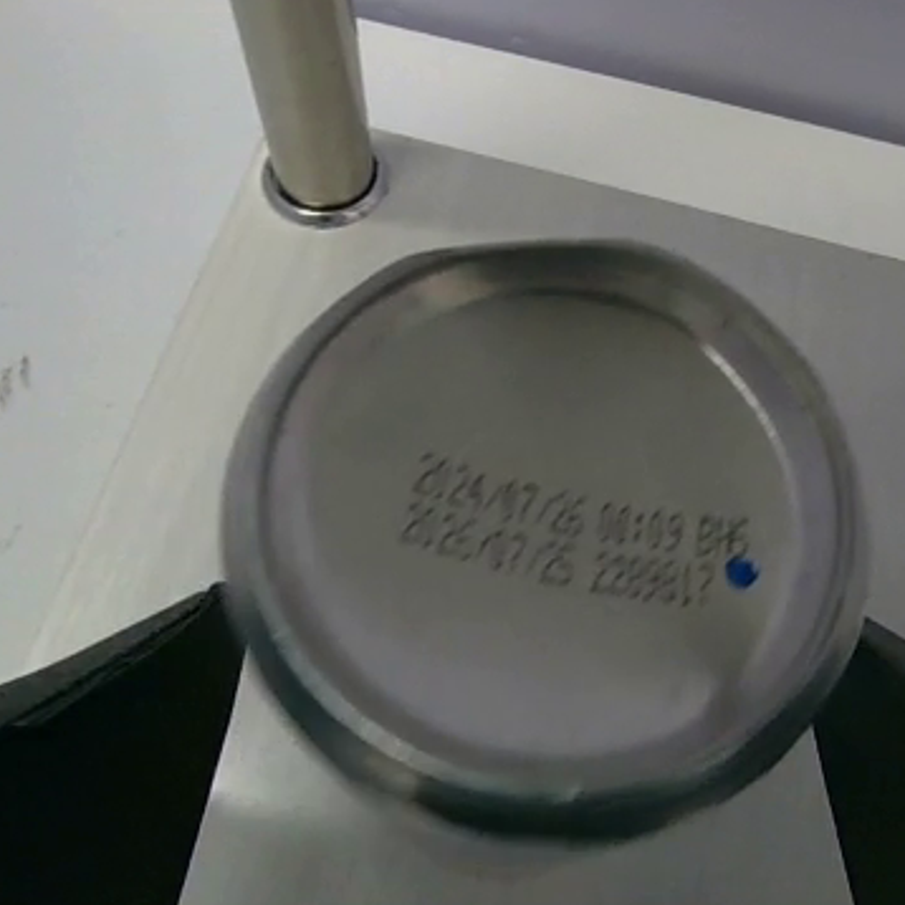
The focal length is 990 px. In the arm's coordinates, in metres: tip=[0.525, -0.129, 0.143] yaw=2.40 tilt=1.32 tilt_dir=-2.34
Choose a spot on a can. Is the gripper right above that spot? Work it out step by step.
Can: pixel (544, 534)
Going straight down, the gripper lands at: (520, 622)
Gap right in the image ≈ -0.004 m
Gap up in the image ≈ -0.017 m (measured in the arm's xy plane; from this camera angle, the point appears above the landing spot)
Image right, in the arm's axes = (cos(yaw), sin(yaw)) = (cos(2.40), sin(2.40)) = (-0.737, 0.675)
Image up, in the arm's axes = (-sin(yaw), cos(yaw)) = (-0.675, -0.737)
Move = gap right × image right + gap up × image up = -0.004 × (-0.737, 0.675) + (-0.017) × (-0.675, -0.737) = (0.014, 0.010) m
New position = tip + move = (0.525, -0.129) + (0.014, 0.010) = (0.539, -0.119) m
Distance to move = √(0.014² + 0.010²) = 0.017 m
Lined up (within 0.02 m)? 0.017 < 0.02, so yes
